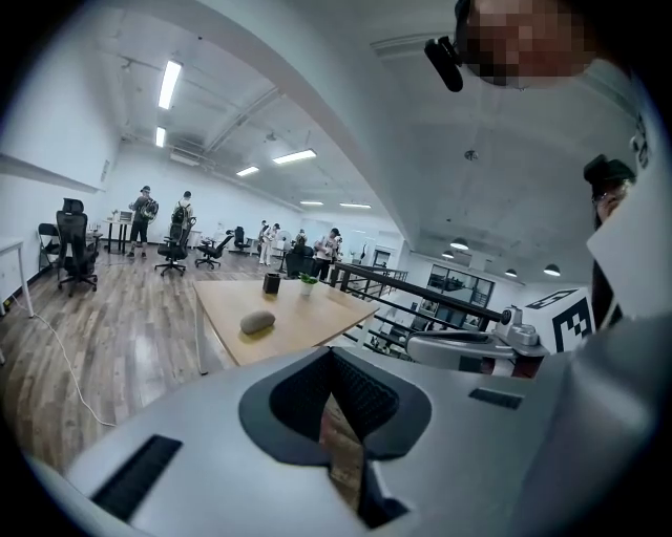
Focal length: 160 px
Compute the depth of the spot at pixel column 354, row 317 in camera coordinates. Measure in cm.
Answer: roughly 99.9 cm
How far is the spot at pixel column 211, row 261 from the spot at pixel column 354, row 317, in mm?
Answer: roughly 4108 mm
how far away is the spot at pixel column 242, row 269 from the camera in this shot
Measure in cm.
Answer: roughly 400.0 cm
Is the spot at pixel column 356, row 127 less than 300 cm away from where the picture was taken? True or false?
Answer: true
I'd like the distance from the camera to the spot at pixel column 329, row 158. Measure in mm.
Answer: roughly 3873 mm
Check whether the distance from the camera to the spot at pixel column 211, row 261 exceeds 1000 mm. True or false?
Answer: true
